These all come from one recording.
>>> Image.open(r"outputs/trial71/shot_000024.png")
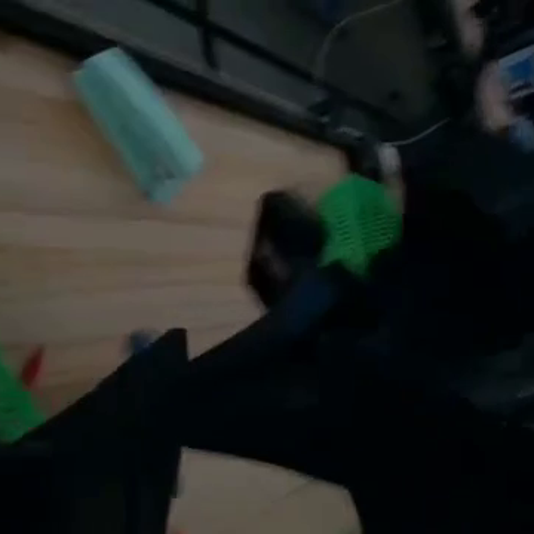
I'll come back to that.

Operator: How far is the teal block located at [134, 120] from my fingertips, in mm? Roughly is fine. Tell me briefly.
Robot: 299 mm away.
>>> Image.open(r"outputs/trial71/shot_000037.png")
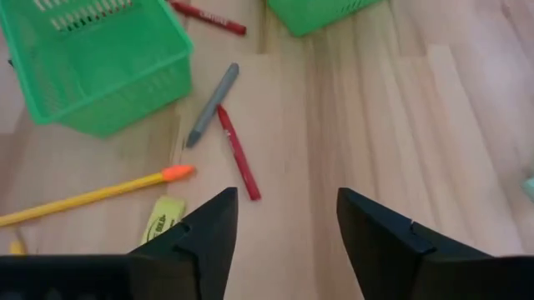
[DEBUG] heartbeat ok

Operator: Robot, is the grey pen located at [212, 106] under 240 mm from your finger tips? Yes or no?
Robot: Yes.
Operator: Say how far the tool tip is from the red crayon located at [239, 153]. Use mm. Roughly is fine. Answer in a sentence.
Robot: The fingertips are 111 mm from the red crayon located at [239, 153].
